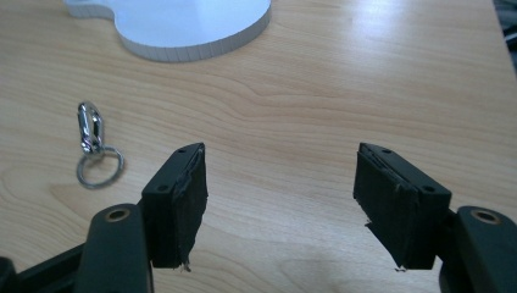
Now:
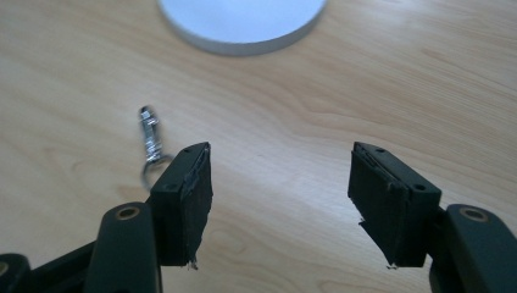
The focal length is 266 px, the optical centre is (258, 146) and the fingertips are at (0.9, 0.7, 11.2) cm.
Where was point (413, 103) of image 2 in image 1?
[365, 77]
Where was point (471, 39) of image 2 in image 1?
[411, 25]
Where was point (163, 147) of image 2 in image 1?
[104, 142]
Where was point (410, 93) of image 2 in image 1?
[360, 70]
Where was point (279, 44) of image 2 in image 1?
[229, 46]
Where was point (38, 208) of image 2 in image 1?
out of view
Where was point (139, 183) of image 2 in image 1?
[75, 180]
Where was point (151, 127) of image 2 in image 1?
[92, 122]
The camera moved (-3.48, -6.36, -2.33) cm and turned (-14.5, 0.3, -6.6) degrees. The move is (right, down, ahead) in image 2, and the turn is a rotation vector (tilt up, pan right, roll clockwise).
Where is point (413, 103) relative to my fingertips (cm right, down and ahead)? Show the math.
Same point in image 1: (365, 77)
Lens distortion: small
Corrected for the turn = (365, 77) rotated by (14.5, -0.3, 6.6) degrees = (386, 13)
Shift in y = 13 − 103 = -90 px
Pixels from centre = 13 − 146 = -133 px
Depth = (focal length × move down − pixels from centre × move ahead) / shift = (266 × (-6.36) − (-133) × (-2.33)) / (-90) = (-1691.76 − 309.89) / (-90) = -2001.65 / (-90) = 22.2 cm
Right of the camera ≈ 13.1 cm
Down from the camera ≈ -3.6 cm
Offset = (right, down, depth) − fingertips = (13.1, -3.6, 22.2) − (0.9, 0.7, 11.2) = (12.2, -4.3, 11.0) cm
Would closing now pinch that exact spot? no
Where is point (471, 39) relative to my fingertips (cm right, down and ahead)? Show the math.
Same point in image 1: (411, 25)
Lens distortion: small
Corrected for the turn = (411, 25) rotated by (14.5, -0.3, 6.6) degrees = (452, -45)
Shift in y = -45 − 39 = -84 px
Pixels from centre = -45 − 146 = -191 px
Depth = (focal length × move down − pixels from centre × move ahead) / shift = (266 × (-6.36) − (-191) × (-2.33)) / (-84) = (-1691.76 − 445.03) / (-84) = -2136.79 / (-84) = 25.4 cm
Right of the camera ≈ 20.6 cm
Down from the camera ≈ -10.3 cm
Offset = (right, down, depth) − fingertips = (20.6, -10.3, 25.4) − (0.9, 0.7, 11.2) = (19.7, -11.0, 14.2) cm
Would closing now pinch that exact spot? no
